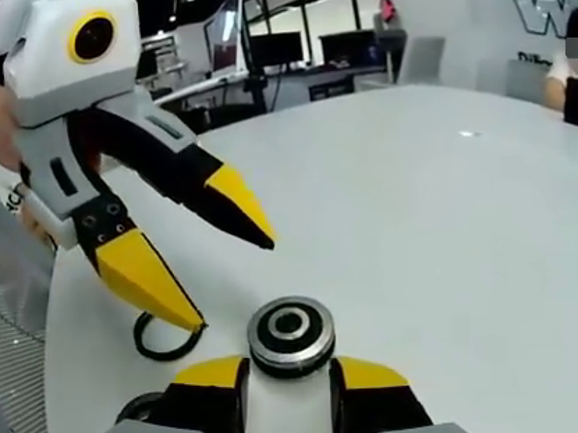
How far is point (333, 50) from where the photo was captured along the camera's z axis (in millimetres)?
2935

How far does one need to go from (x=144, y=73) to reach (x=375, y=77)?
2572 millimetres

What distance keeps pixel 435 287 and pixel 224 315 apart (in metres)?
0.129

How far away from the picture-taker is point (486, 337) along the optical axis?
12.2cm

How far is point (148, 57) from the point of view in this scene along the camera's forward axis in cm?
285.0

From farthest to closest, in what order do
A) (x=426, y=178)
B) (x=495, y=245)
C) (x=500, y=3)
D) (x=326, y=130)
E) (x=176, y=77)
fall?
(x=176, y=77) → (x=500, y=3) → (x=326, y=130) → (x=426, y=178) → (x=495, y=245)

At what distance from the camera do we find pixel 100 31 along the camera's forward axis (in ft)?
0.332

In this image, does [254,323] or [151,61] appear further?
[151,61]

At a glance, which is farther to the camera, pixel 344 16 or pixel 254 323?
pixel 344 16

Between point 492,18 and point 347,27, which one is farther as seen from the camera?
point 347,27

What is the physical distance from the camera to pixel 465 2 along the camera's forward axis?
5.049 feet

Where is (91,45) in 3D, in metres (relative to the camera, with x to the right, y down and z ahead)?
(-0.097, -0.083, 0.102)

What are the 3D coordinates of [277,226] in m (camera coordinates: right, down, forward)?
(-0.009, 0.008, 0.247)

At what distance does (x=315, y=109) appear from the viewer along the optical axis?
67.9cm

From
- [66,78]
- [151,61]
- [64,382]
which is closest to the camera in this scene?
[66,78]

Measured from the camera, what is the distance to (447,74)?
6.504 feet

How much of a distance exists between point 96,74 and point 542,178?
428mm

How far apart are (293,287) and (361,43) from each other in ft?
10.523

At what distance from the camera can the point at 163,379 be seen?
0.130 meters

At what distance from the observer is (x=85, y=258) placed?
0.799 feet

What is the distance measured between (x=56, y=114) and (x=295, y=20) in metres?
4.375

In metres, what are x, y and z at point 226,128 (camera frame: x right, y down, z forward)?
(-0.141, -0.197, 0.632)

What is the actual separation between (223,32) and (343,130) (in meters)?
0.552
